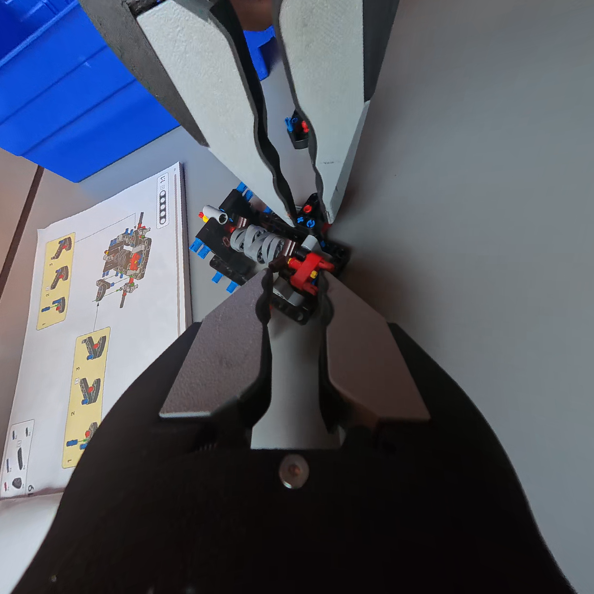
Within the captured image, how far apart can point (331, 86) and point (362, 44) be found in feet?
0.045

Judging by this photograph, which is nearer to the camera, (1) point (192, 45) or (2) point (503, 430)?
(1) point (192, 45)

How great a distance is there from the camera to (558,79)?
5.89 inches

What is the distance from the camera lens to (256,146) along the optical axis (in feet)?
0.347

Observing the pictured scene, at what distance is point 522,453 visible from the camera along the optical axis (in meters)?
0.110

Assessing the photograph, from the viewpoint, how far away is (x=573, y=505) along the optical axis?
101 mm

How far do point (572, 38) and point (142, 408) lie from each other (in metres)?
0.295

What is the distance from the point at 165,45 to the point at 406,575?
0.142 m

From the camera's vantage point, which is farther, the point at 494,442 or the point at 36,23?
the point at 36,23

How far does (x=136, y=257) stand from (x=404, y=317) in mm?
229

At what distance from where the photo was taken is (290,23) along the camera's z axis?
2.94 inches

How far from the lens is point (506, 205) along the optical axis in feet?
0.460

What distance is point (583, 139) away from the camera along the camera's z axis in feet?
0.448

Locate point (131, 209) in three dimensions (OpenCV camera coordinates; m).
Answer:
(-0.165, -0.087, 0.248)

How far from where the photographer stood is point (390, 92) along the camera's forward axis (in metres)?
0.188

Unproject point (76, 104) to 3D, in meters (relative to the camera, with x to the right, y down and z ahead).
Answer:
(-0.201, -0.175, 0.227)

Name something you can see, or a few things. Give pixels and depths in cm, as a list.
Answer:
- open instruction booklet (112,289): 22.4 cm
- lego assembly (257,244): 15.2 cm
- blue bin (64,96): 21.9 cm

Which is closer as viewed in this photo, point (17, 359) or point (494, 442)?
point (494, 442)
